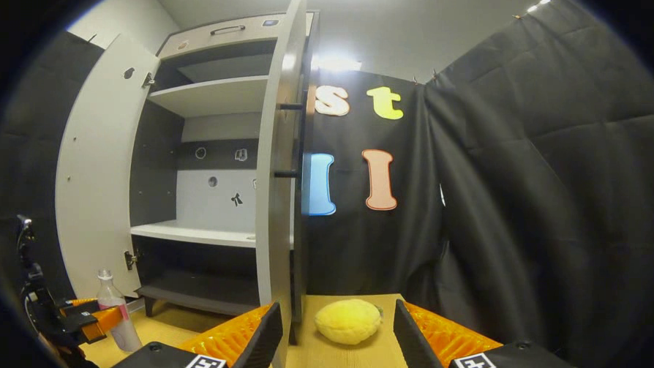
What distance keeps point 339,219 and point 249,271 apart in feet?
1.49

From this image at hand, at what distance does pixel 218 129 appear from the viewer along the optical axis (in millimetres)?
819

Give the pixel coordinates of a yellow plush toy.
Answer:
(347, 320)

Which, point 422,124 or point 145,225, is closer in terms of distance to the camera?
point 145,225

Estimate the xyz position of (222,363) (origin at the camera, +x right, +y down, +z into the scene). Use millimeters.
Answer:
(-45, 81, 60)

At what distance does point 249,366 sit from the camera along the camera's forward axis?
70 mm

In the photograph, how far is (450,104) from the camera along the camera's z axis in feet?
3.46

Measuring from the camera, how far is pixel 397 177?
1.09 meters

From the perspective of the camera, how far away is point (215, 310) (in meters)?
0.47

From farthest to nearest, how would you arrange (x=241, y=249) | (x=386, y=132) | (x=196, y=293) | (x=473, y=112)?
(x=386, y=132)
(x=473, y=112)
(x=241, y=249)
(x=196, y=293)

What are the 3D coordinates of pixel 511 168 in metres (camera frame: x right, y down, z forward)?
(0.672, -0.086, 0.654)

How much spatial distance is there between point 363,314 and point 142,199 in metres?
0.78

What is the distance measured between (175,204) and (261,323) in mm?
886

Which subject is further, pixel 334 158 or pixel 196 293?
pixel 334 158

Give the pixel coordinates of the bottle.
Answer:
(126, 336)

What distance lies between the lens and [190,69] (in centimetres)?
66.5

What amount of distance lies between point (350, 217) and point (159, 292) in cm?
81.9

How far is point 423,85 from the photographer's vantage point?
1.33 meters

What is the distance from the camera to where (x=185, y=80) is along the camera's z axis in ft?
2.44
